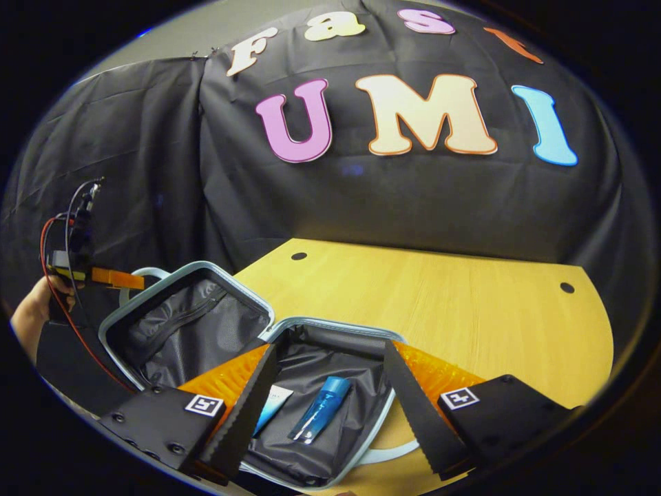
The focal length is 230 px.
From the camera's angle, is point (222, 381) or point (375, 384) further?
point (375, 384)

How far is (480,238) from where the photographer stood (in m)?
0.573

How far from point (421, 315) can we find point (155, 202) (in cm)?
99.3

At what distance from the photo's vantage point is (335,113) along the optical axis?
563mm

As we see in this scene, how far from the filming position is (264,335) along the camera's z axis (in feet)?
1.056

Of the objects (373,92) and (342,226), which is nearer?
(373,92)

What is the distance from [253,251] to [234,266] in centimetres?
15.7

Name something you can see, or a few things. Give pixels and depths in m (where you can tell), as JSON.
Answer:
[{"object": "pale tube", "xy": [272, 406], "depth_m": 0.243}, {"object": "blue bottle", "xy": [321, 408], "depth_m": 0.235}, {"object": "suitcase", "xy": [196, 324]}]

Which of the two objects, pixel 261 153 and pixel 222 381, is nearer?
pixel 222 381

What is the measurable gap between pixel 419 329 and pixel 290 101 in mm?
830

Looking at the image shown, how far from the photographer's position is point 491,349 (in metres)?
0.280

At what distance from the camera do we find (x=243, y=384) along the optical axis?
0.086 meters

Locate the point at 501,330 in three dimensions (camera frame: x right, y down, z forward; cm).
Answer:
(34.7, 18.5, 31.5)

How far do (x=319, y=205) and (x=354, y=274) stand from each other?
310mm

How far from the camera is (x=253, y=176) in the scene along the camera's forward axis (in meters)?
0.803

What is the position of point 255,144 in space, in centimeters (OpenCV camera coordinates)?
(-28.6, -45.2, 72.4)

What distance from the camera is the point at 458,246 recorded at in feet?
2.018

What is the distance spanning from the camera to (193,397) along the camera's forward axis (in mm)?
59
